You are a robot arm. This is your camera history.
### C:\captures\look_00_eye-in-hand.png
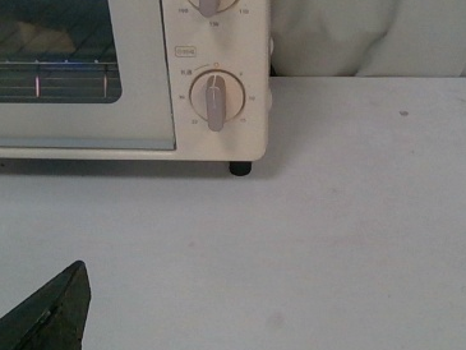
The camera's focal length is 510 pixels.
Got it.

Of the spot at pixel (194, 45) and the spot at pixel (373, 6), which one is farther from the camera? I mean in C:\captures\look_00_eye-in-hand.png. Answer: the spot at pixel (373, 6)
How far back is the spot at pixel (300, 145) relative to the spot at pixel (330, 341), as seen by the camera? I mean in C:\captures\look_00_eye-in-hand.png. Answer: 0.170 metres
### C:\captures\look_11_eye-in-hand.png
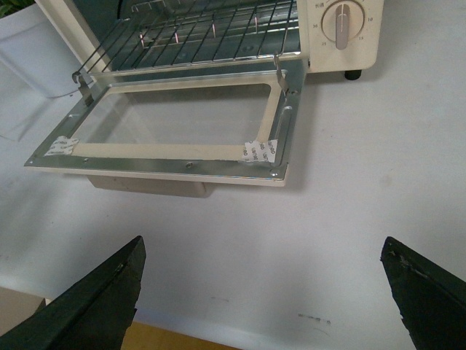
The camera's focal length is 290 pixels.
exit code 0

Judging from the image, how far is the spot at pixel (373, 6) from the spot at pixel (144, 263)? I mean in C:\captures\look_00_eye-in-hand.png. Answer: 0.349 metres
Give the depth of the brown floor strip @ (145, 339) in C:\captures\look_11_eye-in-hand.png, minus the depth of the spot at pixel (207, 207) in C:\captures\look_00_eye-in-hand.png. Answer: -0.157 metres
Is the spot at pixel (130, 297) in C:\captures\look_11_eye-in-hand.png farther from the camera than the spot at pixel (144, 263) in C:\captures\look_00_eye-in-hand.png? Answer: no
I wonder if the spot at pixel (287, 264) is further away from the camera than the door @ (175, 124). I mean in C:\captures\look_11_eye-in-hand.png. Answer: no
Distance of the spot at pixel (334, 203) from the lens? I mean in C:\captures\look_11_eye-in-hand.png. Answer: 0.240 metres
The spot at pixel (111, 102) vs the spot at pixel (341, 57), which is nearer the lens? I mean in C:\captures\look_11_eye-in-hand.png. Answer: the spot at pixel (341, 57)
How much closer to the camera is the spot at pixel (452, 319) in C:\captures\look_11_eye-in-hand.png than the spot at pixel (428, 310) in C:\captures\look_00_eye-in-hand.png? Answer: 0.215 metres
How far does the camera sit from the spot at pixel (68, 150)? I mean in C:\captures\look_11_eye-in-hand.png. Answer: 0.312 metres
